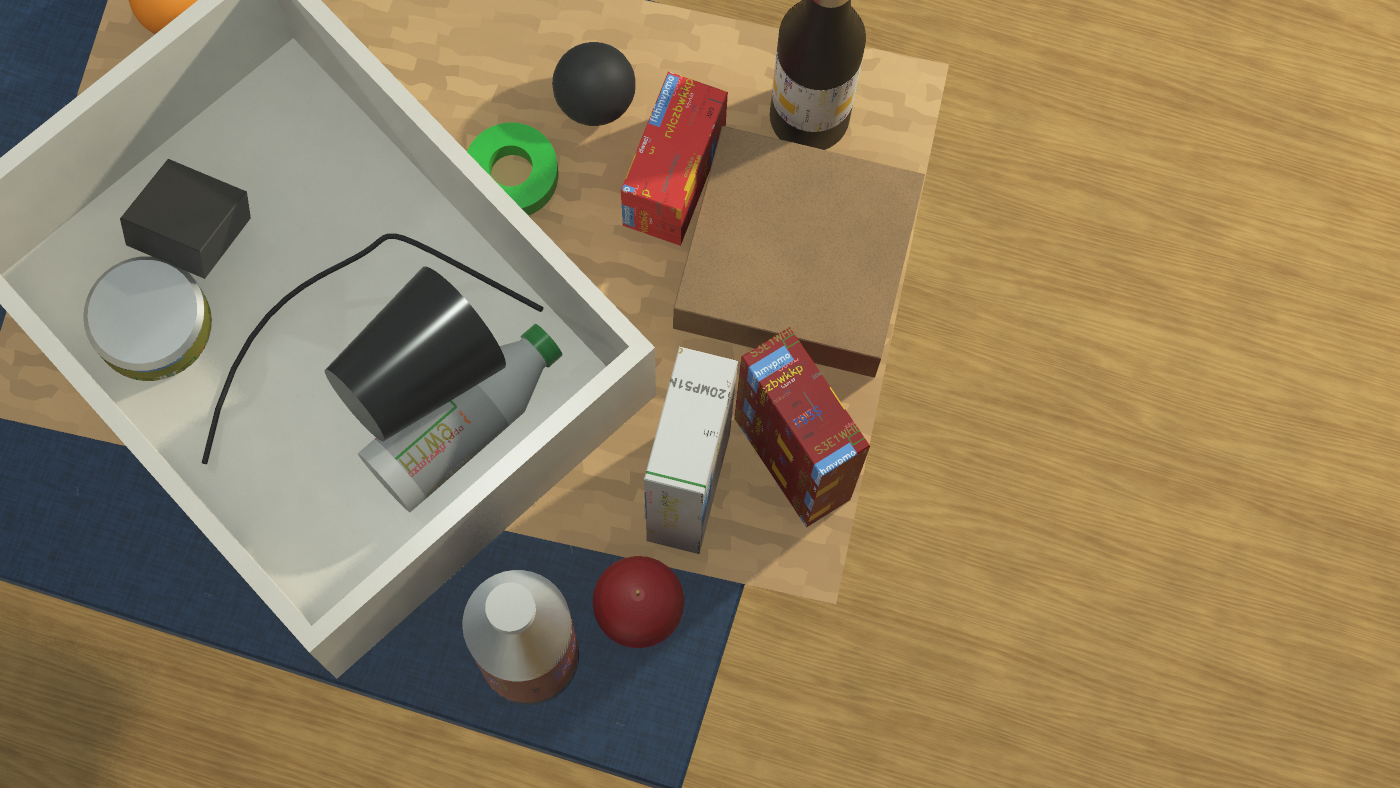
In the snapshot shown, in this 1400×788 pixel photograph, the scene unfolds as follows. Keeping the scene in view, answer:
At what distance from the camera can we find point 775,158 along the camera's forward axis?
1.564 m

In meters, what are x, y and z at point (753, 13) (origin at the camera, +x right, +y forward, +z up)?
(0.060, 2.462, 0.430)

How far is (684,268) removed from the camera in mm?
1541

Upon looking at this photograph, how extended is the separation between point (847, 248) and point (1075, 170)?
93.6cm

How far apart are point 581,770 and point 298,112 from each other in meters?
0.874

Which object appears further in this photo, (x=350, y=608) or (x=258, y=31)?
(x=258, y=31)

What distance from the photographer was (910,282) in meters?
2.380

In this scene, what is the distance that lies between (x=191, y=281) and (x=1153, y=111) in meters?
1.266

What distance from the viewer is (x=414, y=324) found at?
143.8 cm

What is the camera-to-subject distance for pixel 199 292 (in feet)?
5.072

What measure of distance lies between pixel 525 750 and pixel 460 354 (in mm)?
887

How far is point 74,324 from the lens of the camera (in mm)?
1572

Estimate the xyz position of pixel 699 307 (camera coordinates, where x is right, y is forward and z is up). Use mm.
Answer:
(0, 1533, 61)

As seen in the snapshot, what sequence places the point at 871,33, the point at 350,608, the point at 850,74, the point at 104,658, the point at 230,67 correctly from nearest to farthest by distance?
the point at 350,608 < the point at 850,74 < the point at 230,67 < the point at 104,658 < the point at 871,33

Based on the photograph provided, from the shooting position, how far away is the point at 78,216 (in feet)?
5.229

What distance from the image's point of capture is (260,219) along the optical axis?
1595 mm

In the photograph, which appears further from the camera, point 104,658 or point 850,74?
point 104,658

